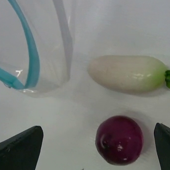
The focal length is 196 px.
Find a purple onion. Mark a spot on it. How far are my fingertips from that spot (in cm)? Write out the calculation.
Where the fingertips would meet: pixel (97, 129), depth ≈ 14.9 cm
Purple onion: pixel (118, 140), depth ≈ 27.7 cm
Forward = object depth - fingertip depth = 27.7 - 14.9 = 12.8 cm
Right of the fingertips ≈ 2.5 cm
Down from the fingertips ≈ 3.2 cm
Total distance = √(forward² + right² + down²) = √(12.8² + 2.5² + 3.2²) = 13.4 cm
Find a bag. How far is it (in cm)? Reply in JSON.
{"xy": [45, 39], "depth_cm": 41.3}
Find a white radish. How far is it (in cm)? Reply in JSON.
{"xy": [128, 73], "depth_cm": 28.1}
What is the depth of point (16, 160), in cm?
10.7
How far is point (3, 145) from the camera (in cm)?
10.2
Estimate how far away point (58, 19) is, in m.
0.40
